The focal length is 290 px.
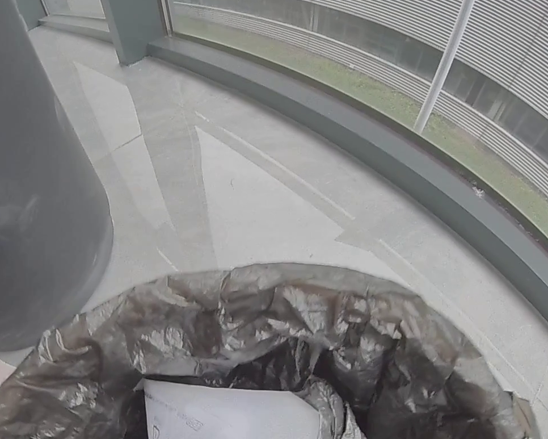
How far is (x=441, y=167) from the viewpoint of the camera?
1.557 feet

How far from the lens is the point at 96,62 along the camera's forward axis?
2.718 feet

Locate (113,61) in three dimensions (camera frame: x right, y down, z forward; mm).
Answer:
(-470, -515, 812)

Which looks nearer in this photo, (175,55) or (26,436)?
(26,436)

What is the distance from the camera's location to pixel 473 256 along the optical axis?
16.60 inches

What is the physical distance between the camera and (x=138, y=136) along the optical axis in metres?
0.553

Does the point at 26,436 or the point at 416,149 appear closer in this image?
the point at 26,436

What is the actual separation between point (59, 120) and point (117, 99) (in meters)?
0.471

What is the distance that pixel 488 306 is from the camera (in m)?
0.372

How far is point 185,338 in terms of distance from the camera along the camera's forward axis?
10.4cm

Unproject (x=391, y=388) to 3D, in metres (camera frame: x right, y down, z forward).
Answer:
(0.051, 0.066, 0.105)

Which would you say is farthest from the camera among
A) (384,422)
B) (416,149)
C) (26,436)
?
(416,149)

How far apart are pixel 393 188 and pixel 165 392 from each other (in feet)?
1.573

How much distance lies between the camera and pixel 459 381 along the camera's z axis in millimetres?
86

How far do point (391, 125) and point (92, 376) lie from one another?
0.572m

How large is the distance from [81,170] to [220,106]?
0.378m

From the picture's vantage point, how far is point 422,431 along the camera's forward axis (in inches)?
3.92

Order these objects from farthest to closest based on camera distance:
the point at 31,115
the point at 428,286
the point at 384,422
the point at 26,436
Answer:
the point at 428,286, the point at 31,115, the point at 384,422, the point at 26,436

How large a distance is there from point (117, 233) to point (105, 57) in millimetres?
784

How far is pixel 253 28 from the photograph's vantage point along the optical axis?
0.627m

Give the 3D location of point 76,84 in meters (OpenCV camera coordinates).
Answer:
(-0.543, -0.423, 0.733)

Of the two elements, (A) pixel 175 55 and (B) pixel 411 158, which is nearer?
(B) pixel 411 158

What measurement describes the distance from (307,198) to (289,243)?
9.0cm
